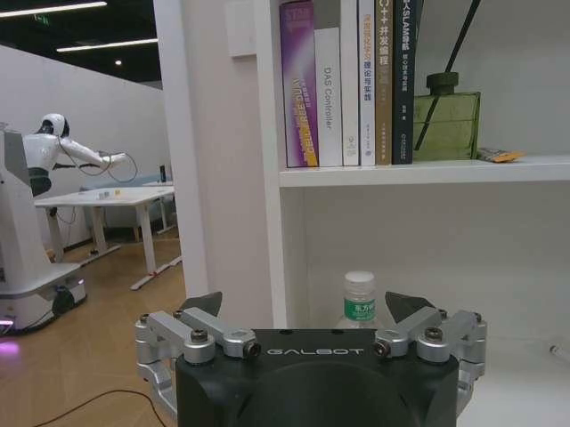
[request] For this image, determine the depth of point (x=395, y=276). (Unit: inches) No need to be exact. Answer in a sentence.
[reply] It's roughly 26 inches from the lens.
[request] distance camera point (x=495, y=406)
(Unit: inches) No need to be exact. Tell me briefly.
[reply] 19 inches or so.
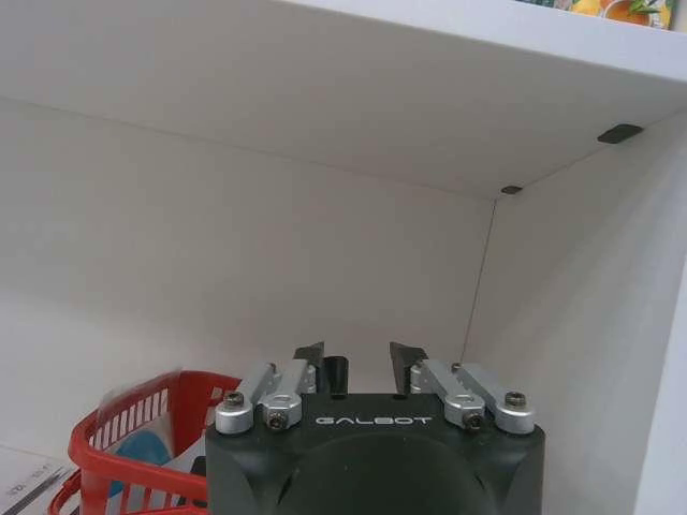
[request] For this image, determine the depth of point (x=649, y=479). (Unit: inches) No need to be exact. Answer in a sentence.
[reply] It's roughly 6 inches from the lens.
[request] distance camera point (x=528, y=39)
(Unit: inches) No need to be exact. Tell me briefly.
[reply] 6 inches or so.
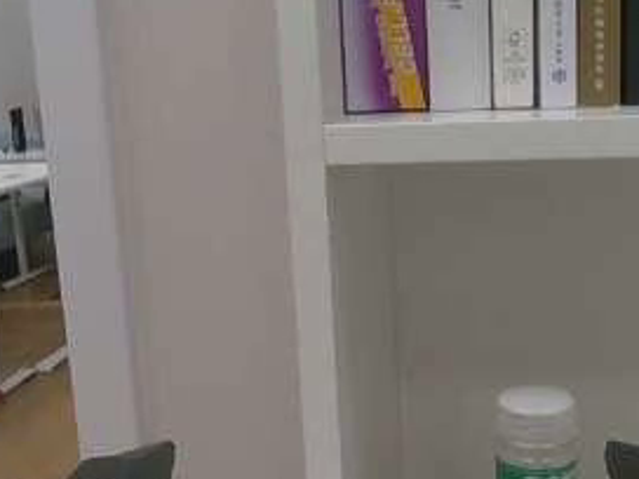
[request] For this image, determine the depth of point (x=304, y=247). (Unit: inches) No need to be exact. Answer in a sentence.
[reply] It's roughly 17 inches from the lens.
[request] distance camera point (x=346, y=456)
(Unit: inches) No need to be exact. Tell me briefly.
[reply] 18 inches or so.
